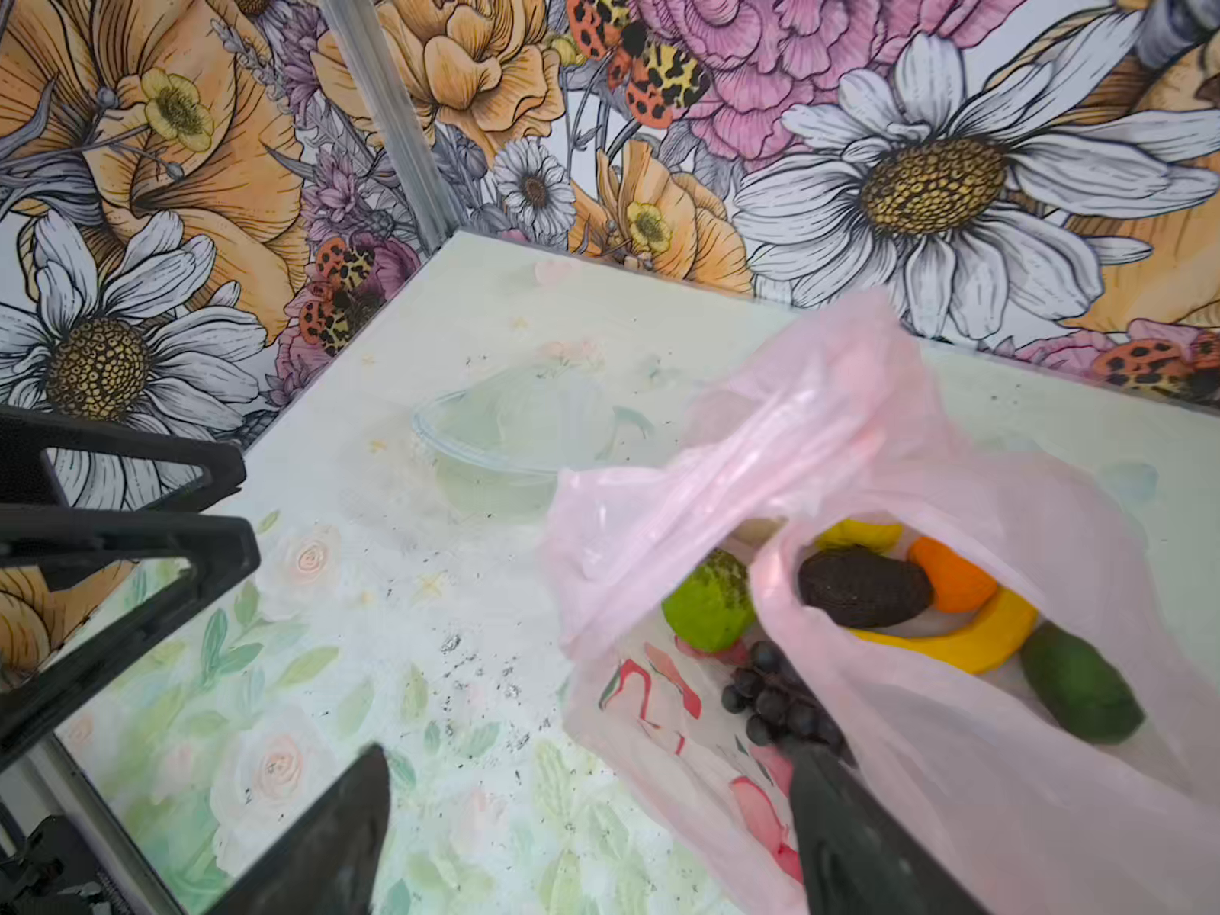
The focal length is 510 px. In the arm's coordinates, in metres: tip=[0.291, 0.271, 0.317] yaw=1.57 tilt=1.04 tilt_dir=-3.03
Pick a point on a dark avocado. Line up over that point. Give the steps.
Dark avocado: at (864, 588)
Where the gripper would land: (672, 818)
Offset right in the picture: about 0.150 m
Offset up in the picture: about 0.128 m
Picture right, in the arm's axes = (cos(yaw), sin(yaw)) = (cos(1.57), sin(1.57)) = (0.001, 1.000)
Picture up, in the arm's axes = (-sin(yaw), cos(yaw)) = (-1.000, 0.001)
Move = offset right * picture right + offset up * picture up = 0.150 * (0.001, 1.000) + 0.128 * (-1.000, 0.001) = (-0.128, 0.150) m
Target = tip + move = (0.291, 0.271) + (-0.128, 0.150) = (0.163, 0.421) m
Length of the move = sqrt((-0.128)^2 + 0.150^2) = 0.197 m
Already lined up (within 0.02 m)? 0.197 >= 0.02, so no
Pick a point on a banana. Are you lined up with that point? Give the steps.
Banana: at (974, 635)
Where the gripper would land: (672, 818)
Offset right in the picture: about 0.218 m
Offset up in the picture: about 0.098 m
Picture right, in the arm's axes = (cos(yaw), sin(yaw)) = (cos(1.57), sin(1.57)) = (0.001, 1.000)
Picture up, in the arm's axes = (-sin(yaw), cos(yaw)) = (-1.000, 0.001)
Move = offset right * picture right + offset up * picture up = 0.218 * (0.001, 1.000) + 0.098 * (-1.000, 0.001) = (-0.098, 0.218) m
Target = tip + move = (0.291, 0.271) + (-0.098, 0.218) = (0.193, 0.489) m
Length of the move = sqrt((-0.098)^2 + 0.218^2) = 0.239 m
Lined up (within 0.02 m)? 0.239 >= 0.02, so no
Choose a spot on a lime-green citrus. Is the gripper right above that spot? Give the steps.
Lime-green citrus: at (710, 607)
Where the gripper would land: (672, 818)
Offset right in the picture: about 0.040 m
Offset up in the picture: about 0.118 m
Picture right, in the arm's axes = (cos(yaw), sin(yaw)) = (cos(1.57), sin(1.57)) = (0.001, 1.000)
Picture up, in the arm's axes = (-sin(yaw), cos(yaw)) = (-1.000, 0.001)
Move = offset right * picture right + offset up * picture up = 0.040 * (0.001, 1.000) + 0.118 * (-1.000, 0.001) = (-0.118, 0.040) m
Target = tip + move = (0.291, 0.271) + (-0.118, 0.040) = (0.173, 0.311) m
Length of the move = sqrt((-0.118)^2 + 0.040^2) = 0.125 m
Lined up (within 0.02 m)? 0.125 >= 0.02, so no
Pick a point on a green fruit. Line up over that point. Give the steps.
Green fruit: at (1080, 696)
Where the gripper would land: (672, 818)
Offset right in the picture: about 0.255 m
Offset up in the picture: about 0.056 m
Picture right, in the arm's axes = (cos(yaw), sin(yaw)) = (cos(1.57), sin(1.57)) = (0.001, 1.000)
Picture up, in the arm's axes = (-sin(yaw), cos(yaw)) = (-1.000, 0.001)
Move = offset right * picture right + offset up * picture up = 0.255 * (0.001, 1.000) + 0.056 * (-1.000, 0.001) = (-0.056, 0.255) m
Target = tip + move = (0.291, 0.271) + (-0.056, 0.255) = (0.235, 0.526) m
Length of the move = sqrt((-0.056)^2 + 0.255^2) = 0.261 m
Already lined up (within 0.02 m)? 0.261 >= 0.02, so no
